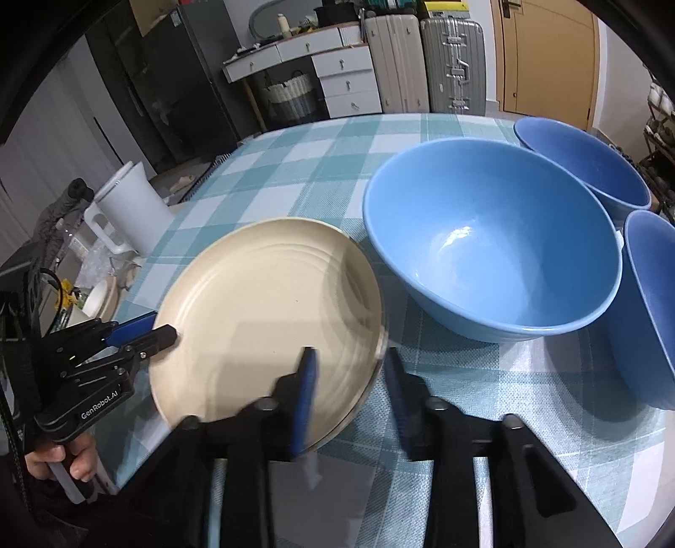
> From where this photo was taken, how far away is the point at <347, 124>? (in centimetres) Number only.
45.0
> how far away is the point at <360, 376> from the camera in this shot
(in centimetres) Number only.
15.1
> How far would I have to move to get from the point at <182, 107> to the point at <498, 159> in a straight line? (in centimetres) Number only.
267.8
